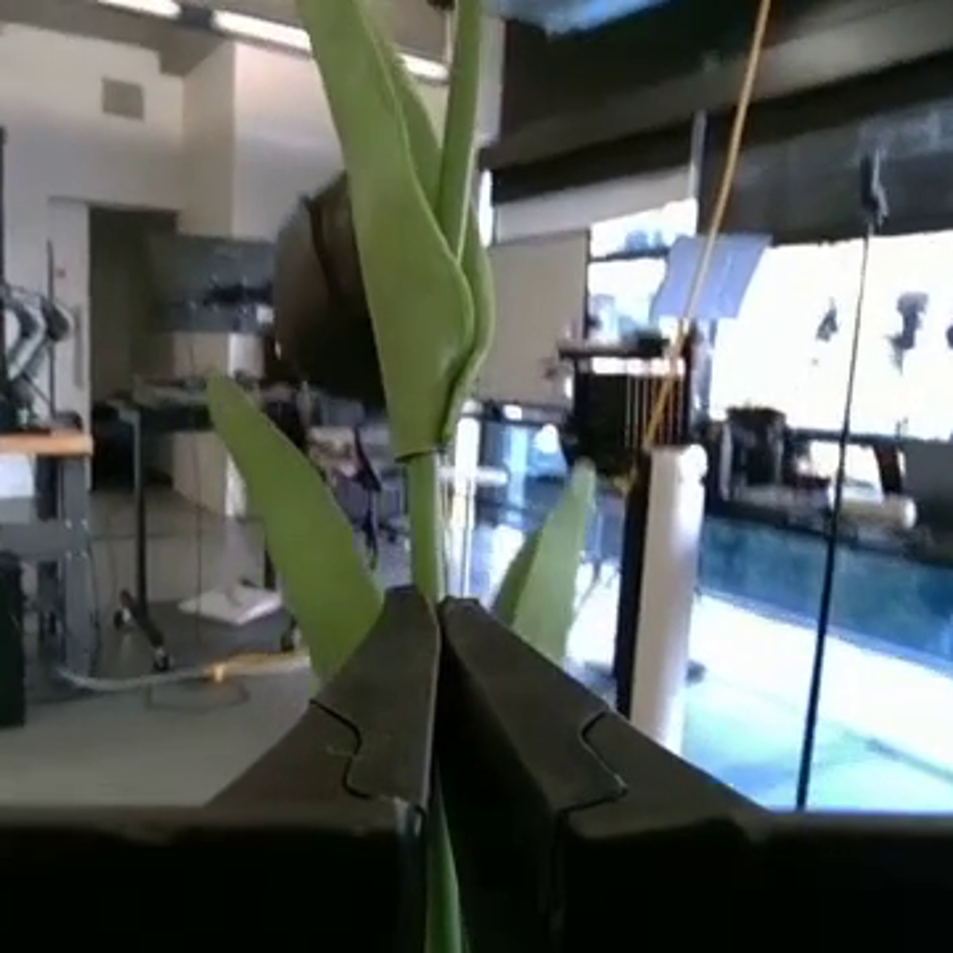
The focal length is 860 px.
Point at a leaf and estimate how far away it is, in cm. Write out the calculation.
Position in the image: (284, 477)
Edge pixels: (265, 531), (334, 502)
Apparent size = sqrt((334 - 265)^2 + (531 - 502)^2) = 75 px
Actual size: about 1.2 cm
Distance from the camera = focal length * actual size / apparent size = 860 * 1.2 / 75 = 13.8 cm
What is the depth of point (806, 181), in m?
3.418
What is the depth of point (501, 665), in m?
0.082
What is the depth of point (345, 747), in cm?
6.6
